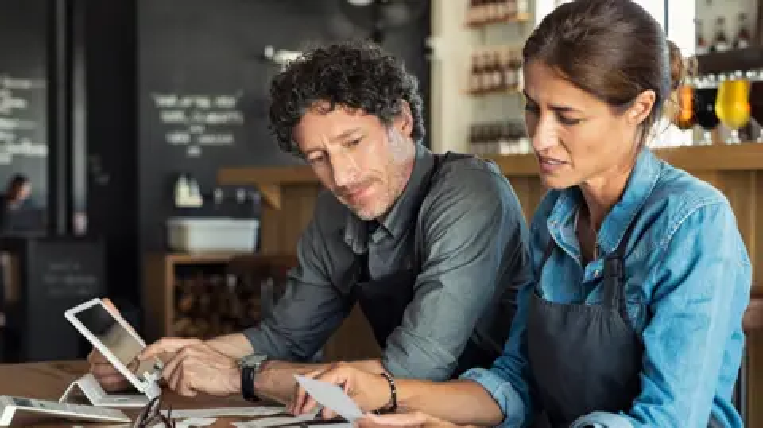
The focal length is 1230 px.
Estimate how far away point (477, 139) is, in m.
8.102
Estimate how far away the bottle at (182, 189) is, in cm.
788.3
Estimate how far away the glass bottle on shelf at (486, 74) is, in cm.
801.6
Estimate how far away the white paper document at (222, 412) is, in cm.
205.9
